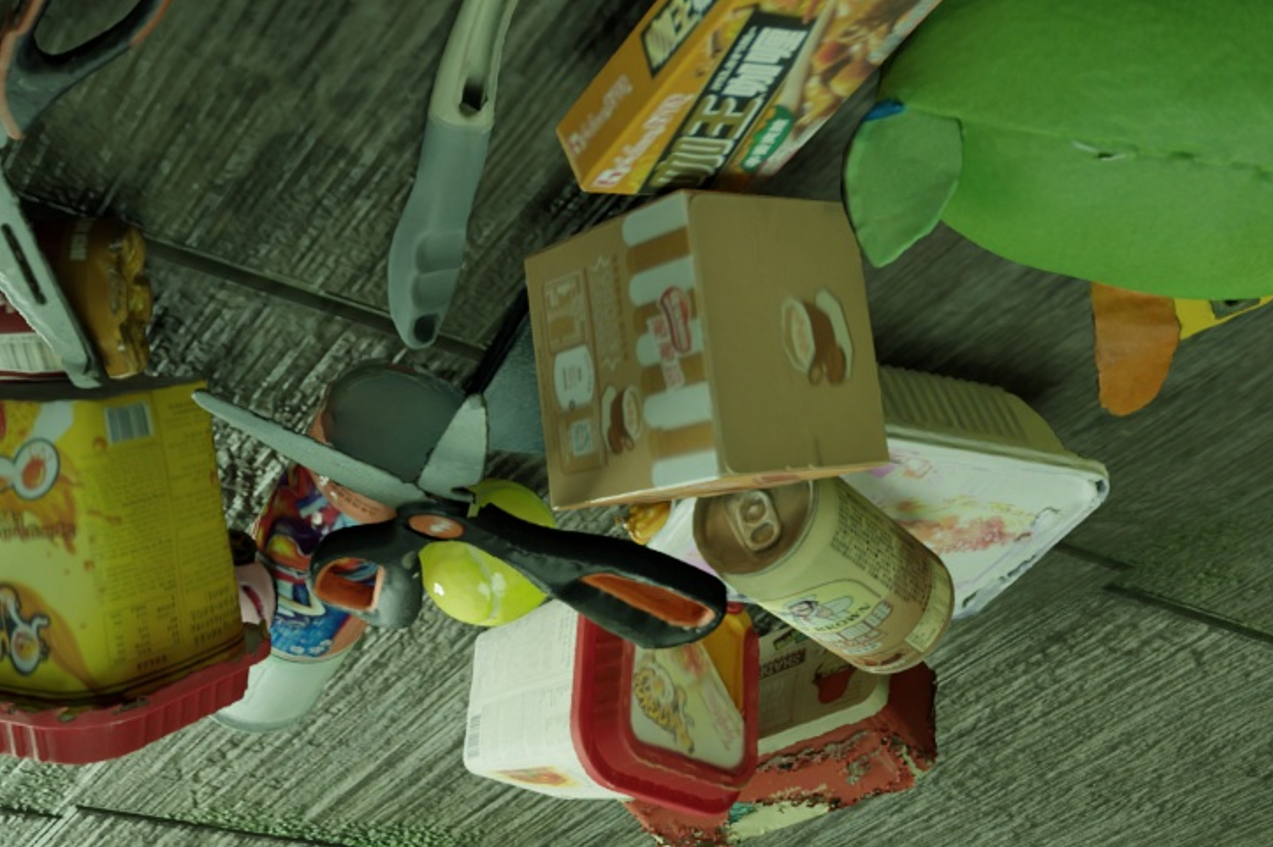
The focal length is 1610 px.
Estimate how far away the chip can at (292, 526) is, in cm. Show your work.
Edge pixels: (403, 365), (244, 732)
Physical span across the view ≈ 17.5 cm
Apparent span = √((403 − 244)² + (732 − 365)²) = 400 px
Distance from the camera = focal length × physical span ÷ apparent span = 1610 × 17.5 ÷ 400 = 70.4 cm
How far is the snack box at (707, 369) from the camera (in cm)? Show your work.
Edge pixels: (534, 362), (870, 321)
Physical span across the view ≈ 11.6 cm
Apparent span = √((870 − 534)² + (362 − 321)²) = 338 px
Distance from the camera = focal length × physical span ÷ apparent span = 1610 × 11.6 ÷ 338 = 55.3 cm
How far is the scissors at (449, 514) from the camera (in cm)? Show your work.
Edge pixels: (196, 394), (723, 618)
Physical span across the view ≈ 20.0 cm
Apparent span = √((723 − 196)² + (618 − 394)²) = 573 px
Distance from the camera = focal length × physical span ÷ apparent span = 1610 × 20.0 ÷ 573 = 56.2 cm
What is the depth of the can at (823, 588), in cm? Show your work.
Edge pixels: (697, 500), (934, 650)
Physical span across the view ≈ 11.0 cm
Apparent span = √((934 − 697)² + (650 − 500)²) = 280 px
Distance from the camera = focal length × physical span ÷ apparent span = 1610 × 11.0 ÷ 280 = 63.2 cm
